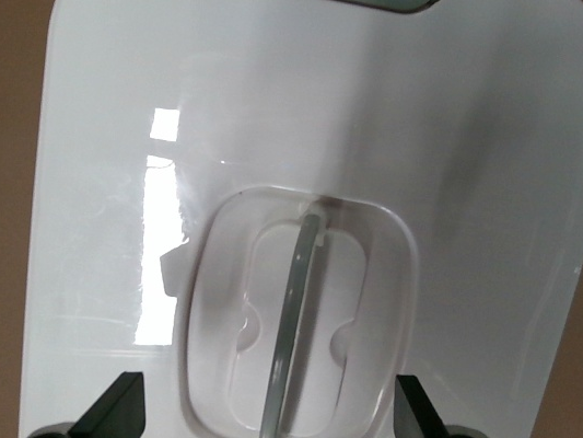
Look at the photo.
From the lens, pixel (6, 34) is about 295 millimeters away.
Pixel (170, 280) appears at a camera distance of 184 millimeters.
Of pixel (487, 434) and pixel (10, 274), the shallower in depth is pixel (487, 434).
Pixel (49, 268) appears at a camera distance of 181 millimeters.
